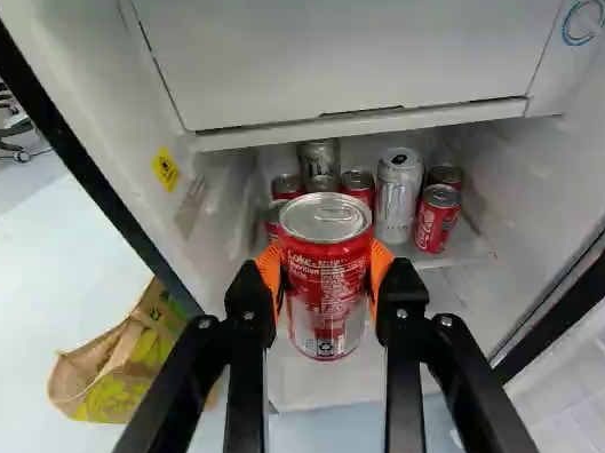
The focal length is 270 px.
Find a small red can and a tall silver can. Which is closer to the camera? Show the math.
Small red can: at (325, 306), depth ≈ 16.2 cm
Tall silver can: at (398, 196), depth ≈ 39.6 cm
Compare the depths: 16.2 < 39.6
Closer: small red can
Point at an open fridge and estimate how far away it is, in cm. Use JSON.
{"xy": [361, 44], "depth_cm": 21.5}
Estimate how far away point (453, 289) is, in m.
0.545
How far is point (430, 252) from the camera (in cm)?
43.7
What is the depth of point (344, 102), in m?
0.249
